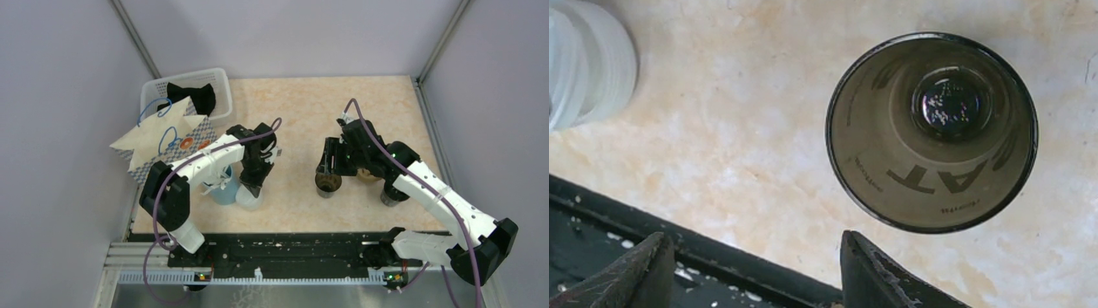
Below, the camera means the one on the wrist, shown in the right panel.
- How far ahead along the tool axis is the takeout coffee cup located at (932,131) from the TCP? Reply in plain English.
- Something like 13.4 cm.
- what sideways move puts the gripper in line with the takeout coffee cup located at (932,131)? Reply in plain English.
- 10.1 cm right, approximately.
